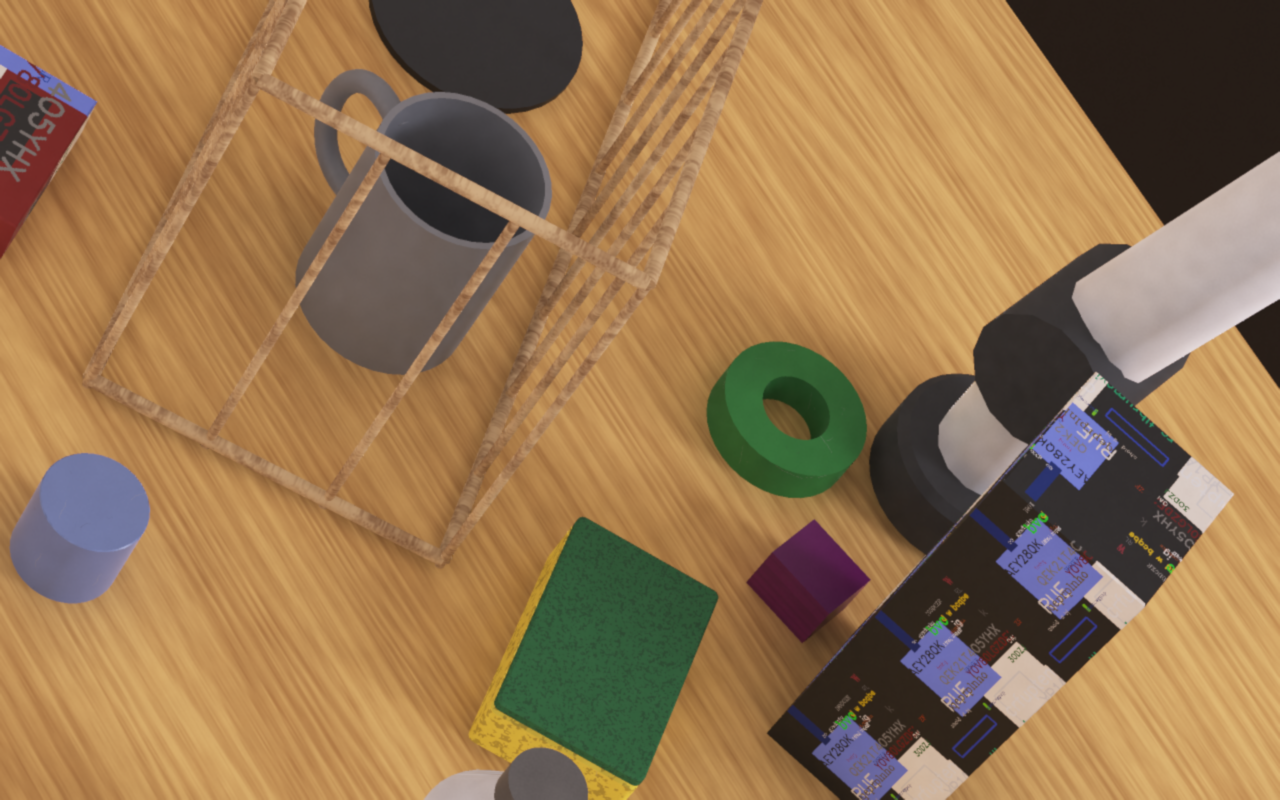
From the camera, how far is the block @ (808, 580)? [centimeters] Leave out the unit. Answer: 163
the camera and the sponge @ (596, 660) more than 100 centimeters apart? Answer: yes
is the camera less than 200 centimeters away from the box @ (1005, 605) Answer: yes
Which one's nearer, the spot at (37, 169) or the spot at (1205, 32)? Answer: spot at (37, 169)
How much distance separates the camera from the cylinder @ (79, 528)? [centimeters] Leave out the unit. Answer: 148
Estimate the distance that separates the sponge @ (596, 660) and the cylinder @ (79, 528). [centimeters] Leave out the unit. Answer: 21
